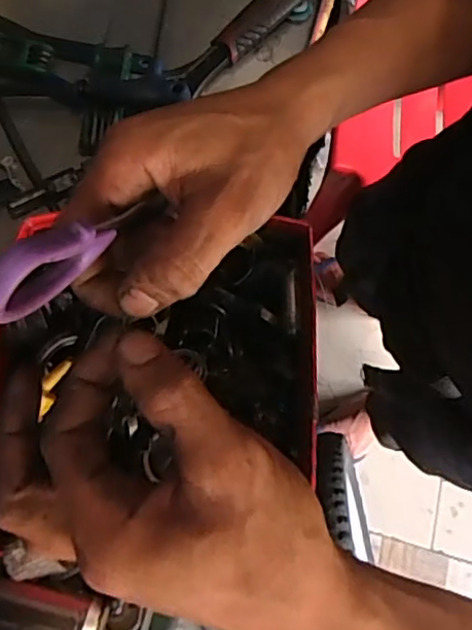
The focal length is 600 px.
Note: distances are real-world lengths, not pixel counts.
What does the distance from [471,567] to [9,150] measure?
120.6cm

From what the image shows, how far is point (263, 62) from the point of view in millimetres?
548

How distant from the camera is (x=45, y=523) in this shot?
0.267 metres

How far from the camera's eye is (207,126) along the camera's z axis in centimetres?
24.1

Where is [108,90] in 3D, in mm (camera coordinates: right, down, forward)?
(-115, -204, 507)

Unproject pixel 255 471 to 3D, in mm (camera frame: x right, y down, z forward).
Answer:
(8, 51, 238)

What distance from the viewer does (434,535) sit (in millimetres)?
1335

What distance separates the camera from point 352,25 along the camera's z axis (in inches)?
11.13

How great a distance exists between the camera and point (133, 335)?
0.249 metres

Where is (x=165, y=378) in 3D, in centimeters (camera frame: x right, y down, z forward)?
(-2.6, 1.9, 24.0)

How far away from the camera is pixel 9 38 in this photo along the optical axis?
0.534 meters

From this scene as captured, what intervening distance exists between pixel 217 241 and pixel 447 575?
126.3 centimetres

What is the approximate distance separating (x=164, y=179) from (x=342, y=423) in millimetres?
1095

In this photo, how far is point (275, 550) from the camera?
237 millimetres

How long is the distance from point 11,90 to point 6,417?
380 millimetres

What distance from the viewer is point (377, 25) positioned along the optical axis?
0.282 metres

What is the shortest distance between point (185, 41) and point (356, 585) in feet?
1.662

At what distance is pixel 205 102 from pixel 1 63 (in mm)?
374
